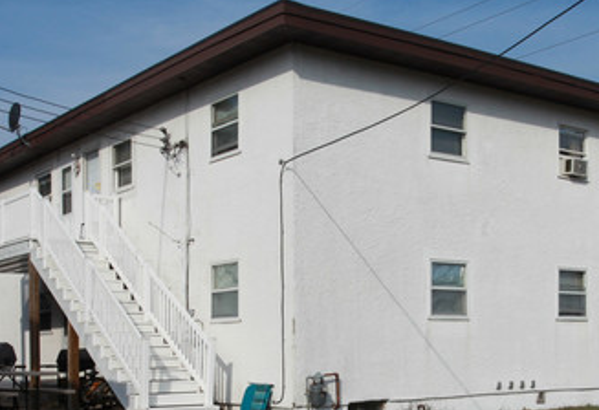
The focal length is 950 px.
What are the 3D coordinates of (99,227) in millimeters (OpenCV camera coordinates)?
(-3608, 423, 17537)

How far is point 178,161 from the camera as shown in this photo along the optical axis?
16.7 metres

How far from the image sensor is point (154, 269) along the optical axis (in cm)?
1725

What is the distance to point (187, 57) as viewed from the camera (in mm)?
15475

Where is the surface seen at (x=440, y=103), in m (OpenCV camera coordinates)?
(2.34, -1.68, 15.78)

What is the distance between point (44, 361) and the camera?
75.6 feet

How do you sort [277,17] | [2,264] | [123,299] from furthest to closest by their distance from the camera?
[2,264], [123,299], [277,17]

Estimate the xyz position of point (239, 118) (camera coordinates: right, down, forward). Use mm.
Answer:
(-946, -1370, 15229)

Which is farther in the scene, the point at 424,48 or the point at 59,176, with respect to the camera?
the point at 59,176

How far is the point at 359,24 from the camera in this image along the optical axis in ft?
46.3

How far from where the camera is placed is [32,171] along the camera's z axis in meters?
23.1

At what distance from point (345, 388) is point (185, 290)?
3.64 meters

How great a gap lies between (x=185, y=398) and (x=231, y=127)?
14.4 ft

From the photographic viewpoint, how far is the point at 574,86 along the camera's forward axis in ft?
55.7

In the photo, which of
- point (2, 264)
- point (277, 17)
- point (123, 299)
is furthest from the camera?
point (2, 264)

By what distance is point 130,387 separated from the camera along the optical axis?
45.7 ft

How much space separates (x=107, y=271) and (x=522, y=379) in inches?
296

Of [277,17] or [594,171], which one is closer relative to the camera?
[277,17]

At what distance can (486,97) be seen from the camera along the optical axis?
16.4m

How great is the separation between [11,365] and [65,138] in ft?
17.8

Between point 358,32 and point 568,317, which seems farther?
point 568,317

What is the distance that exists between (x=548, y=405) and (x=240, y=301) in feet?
20.3

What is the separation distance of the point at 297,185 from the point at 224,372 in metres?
3.30
